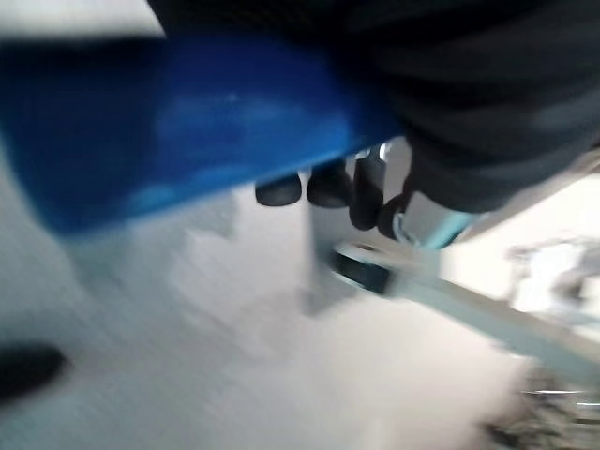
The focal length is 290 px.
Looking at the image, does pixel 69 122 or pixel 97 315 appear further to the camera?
pixel 97 315

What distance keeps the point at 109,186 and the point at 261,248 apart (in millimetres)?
338

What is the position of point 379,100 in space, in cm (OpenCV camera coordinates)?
(2.3, -4.5, 9.4)

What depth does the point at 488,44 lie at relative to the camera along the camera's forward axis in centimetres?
6.5

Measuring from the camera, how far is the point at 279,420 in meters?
0.512

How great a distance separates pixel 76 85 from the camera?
6.1cm

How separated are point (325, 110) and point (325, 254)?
0.399m

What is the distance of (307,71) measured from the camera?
0.074 metres

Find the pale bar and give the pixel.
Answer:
(449, 295)

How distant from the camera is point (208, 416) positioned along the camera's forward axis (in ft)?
1.431

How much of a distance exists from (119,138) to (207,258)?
32.5 centimetres

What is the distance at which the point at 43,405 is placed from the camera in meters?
0.322

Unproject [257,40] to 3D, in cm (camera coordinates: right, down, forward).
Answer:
(-1.1, -4.6, 6.8)

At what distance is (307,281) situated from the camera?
47.0 centimetres

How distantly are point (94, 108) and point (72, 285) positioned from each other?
33.1 cm

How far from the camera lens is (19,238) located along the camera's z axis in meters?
0.283

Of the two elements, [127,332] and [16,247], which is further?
[127,332]

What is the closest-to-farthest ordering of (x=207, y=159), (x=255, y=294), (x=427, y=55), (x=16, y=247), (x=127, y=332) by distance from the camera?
(x=427, y=55)
(x=207, y=159)
(x=16, y=247)
(x=127, y=332)
(x=255, y=294)
